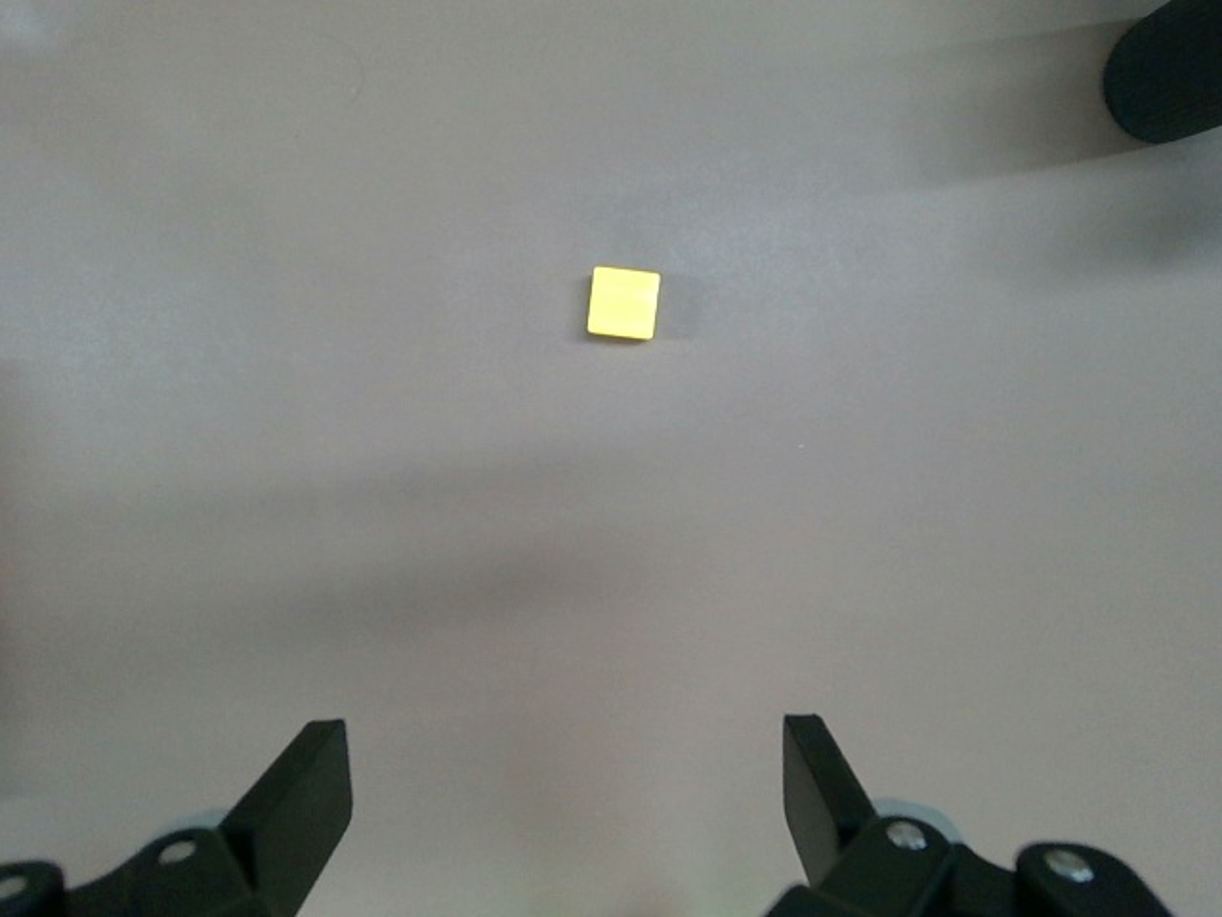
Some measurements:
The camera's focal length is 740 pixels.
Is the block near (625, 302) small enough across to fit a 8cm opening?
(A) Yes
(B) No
A
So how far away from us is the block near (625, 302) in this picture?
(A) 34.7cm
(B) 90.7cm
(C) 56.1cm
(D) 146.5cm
C
